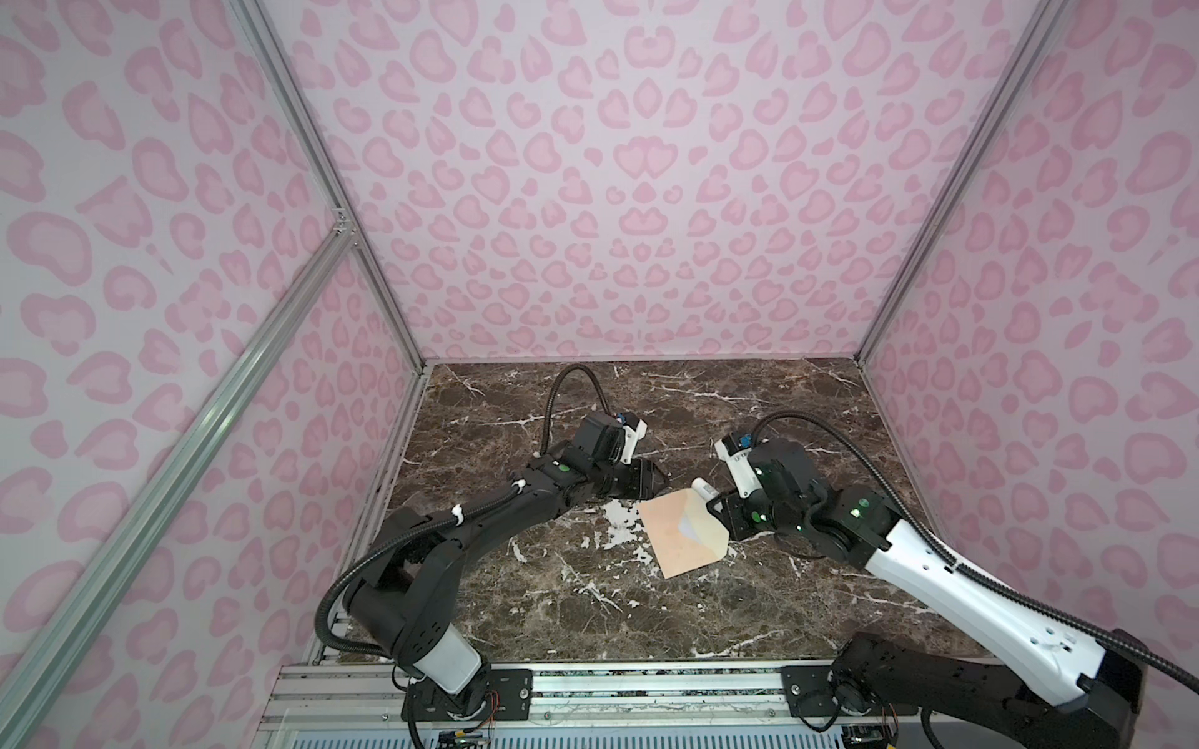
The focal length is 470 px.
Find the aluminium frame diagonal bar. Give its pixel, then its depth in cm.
(324, 261), 85.4 cm
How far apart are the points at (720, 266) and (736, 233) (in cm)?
8.8
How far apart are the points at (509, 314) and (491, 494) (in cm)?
69.8
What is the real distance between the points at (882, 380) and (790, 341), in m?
0.25
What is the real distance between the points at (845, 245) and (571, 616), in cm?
95.0
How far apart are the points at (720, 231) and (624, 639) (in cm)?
82.5
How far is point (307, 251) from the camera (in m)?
0.86
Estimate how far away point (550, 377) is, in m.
1.20
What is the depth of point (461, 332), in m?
1.21
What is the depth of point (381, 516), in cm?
96.8
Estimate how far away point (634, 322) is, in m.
1.19
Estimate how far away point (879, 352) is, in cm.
121.4
